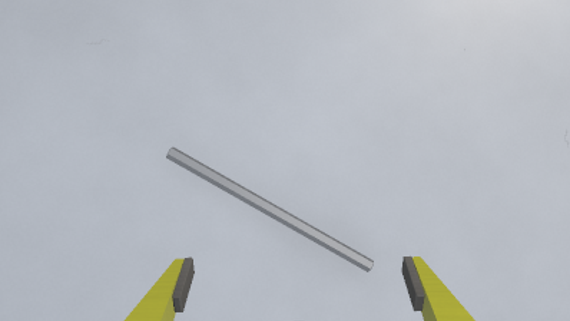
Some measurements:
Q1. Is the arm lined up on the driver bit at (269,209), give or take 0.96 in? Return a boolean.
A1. true

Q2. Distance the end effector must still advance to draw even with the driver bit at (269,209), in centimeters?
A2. The driver bit at (269,209) lies ahead of the gripper tips, along the gripper axis, by 2.7 cm.

